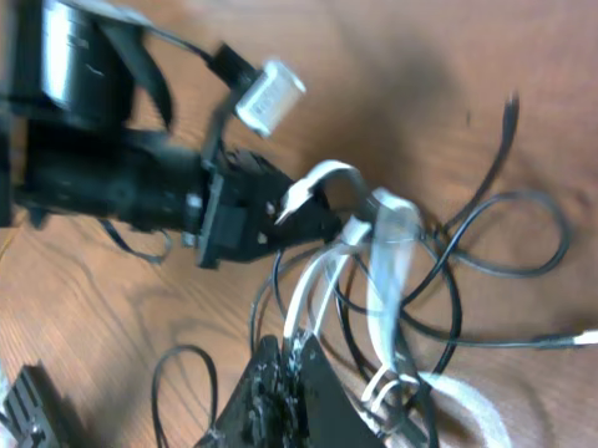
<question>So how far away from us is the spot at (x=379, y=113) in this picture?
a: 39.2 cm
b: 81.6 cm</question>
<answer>a</answer>
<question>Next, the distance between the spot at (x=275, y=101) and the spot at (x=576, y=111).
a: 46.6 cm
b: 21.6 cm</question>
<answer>b</answer>
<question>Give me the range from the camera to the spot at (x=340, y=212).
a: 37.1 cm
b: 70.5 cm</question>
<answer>a</answer>
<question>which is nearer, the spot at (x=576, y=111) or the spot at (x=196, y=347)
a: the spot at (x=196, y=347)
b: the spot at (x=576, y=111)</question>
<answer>b</answer>
